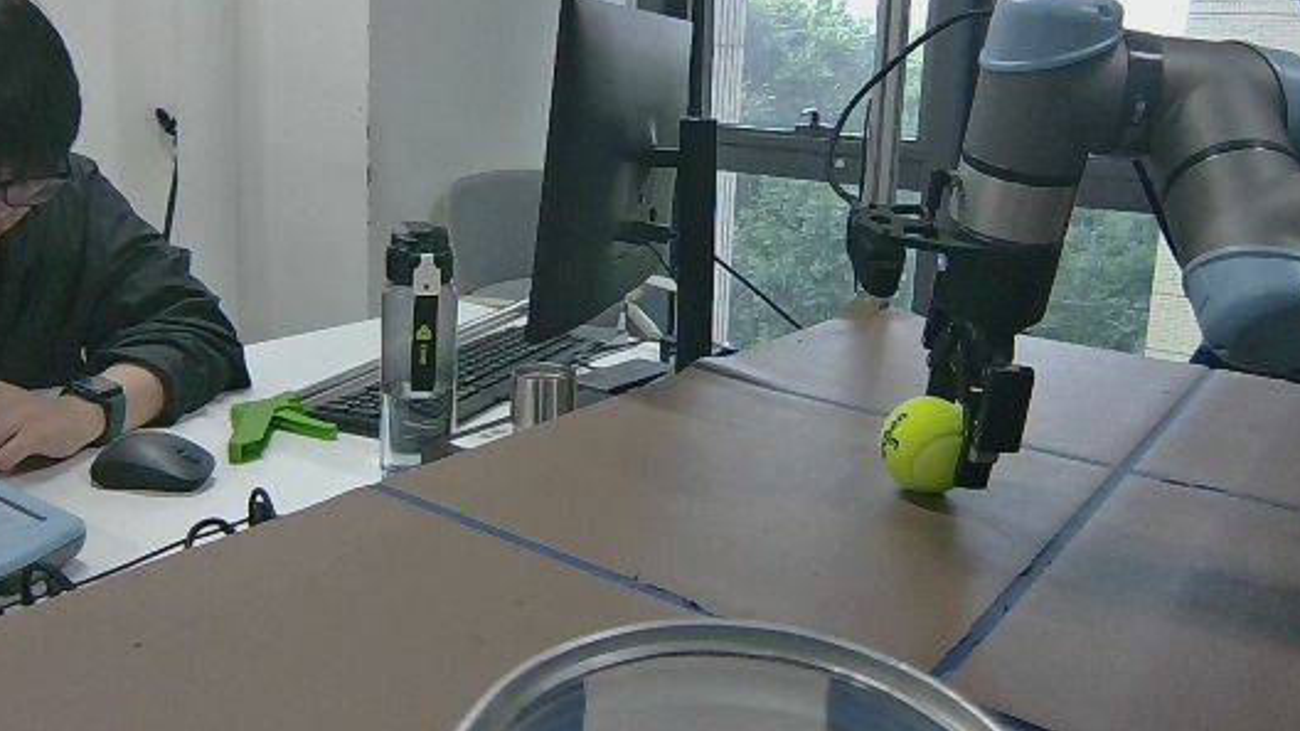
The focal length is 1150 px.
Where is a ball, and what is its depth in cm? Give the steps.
Pixel: (922, 431)
Endpoints: (920, 397), (920, 491)
Size in the image = 491 - 397 = 94 px
Physical size: about 6.4 cm
Distance from the camera = focal length * physical size / size in the image = 1150 * 6.4 / 94 = 78.3 cm
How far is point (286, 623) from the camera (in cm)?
58.8
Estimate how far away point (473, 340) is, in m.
1.51
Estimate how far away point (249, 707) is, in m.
0.51
